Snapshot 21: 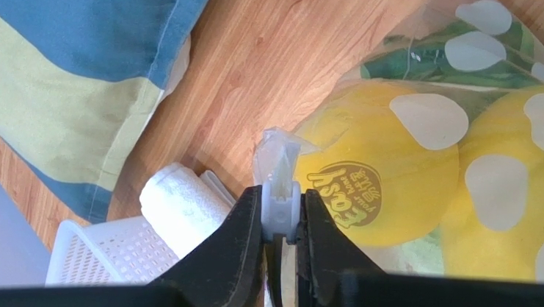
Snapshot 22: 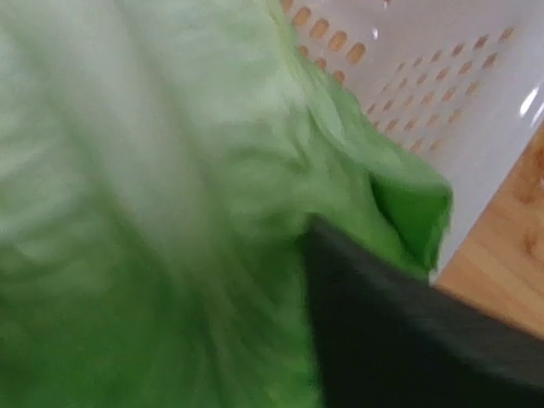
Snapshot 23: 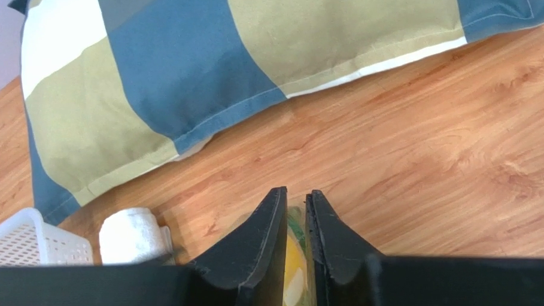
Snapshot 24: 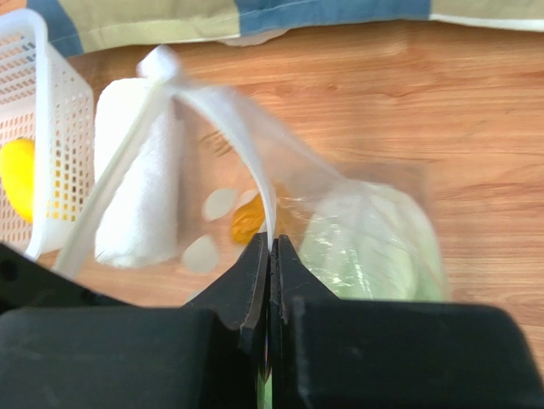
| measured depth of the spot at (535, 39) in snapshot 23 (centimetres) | 37 |
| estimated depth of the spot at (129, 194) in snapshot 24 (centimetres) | 34 |
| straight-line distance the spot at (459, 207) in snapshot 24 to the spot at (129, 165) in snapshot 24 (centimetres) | 30 |
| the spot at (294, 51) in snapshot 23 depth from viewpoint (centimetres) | 38 |
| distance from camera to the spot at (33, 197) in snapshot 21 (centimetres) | 87 |
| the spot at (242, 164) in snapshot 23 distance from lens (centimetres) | 51 |
